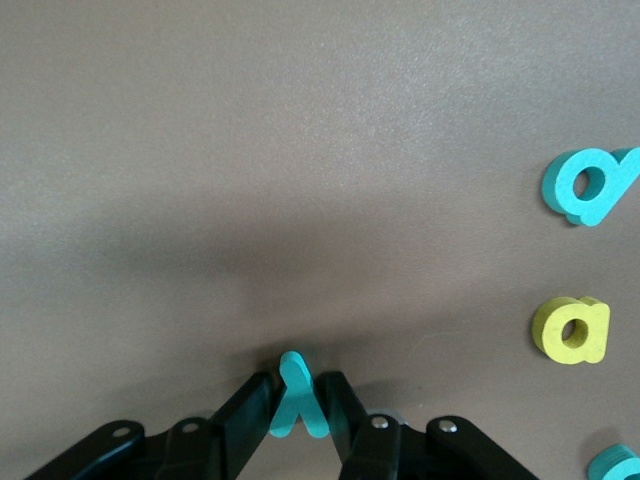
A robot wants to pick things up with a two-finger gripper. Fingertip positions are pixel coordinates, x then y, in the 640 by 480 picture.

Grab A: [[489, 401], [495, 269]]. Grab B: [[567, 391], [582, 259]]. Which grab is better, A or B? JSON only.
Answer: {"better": "B", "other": "misses"}

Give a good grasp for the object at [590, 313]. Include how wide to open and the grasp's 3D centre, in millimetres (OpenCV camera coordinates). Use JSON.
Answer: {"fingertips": [[507, 328], [627, 328]], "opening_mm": 47, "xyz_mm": [94, 32, 148]}

